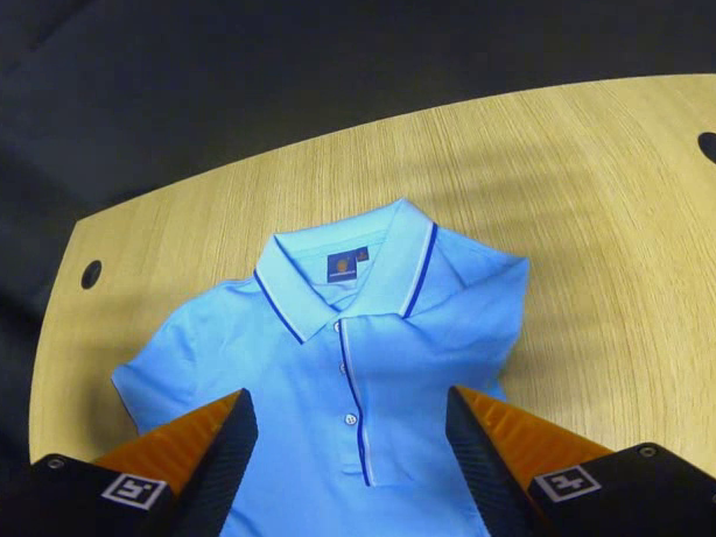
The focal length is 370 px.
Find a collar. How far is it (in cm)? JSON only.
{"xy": [398, 268], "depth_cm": 30.9}
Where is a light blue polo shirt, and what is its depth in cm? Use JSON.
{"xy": [371, 315], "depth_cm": 29.1}
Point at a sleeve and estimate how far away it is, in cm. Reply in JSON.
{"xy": [154, 382], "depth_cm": 33.8}
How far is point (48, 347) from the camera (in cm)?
46.1
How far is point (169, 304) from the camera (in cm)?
39.6
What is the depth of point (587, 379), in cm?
20.8
